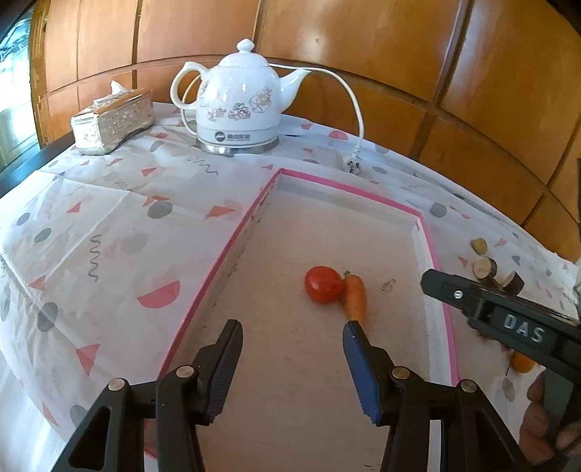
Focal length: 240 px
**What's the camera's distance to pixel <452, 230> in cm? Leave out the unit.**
33.1

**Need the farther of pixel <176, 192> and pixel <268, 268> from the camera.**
pixel <176, 192>

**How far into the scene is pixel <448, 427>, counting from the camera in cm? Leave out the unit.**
4.7

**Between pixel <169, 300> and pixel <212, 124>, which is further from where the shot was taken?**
pixel <212, 124>

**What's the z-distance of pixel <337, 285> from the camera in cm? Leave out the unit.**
17.5

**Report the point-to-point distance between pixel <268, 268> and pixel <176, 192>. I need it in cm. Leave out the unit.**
16.0

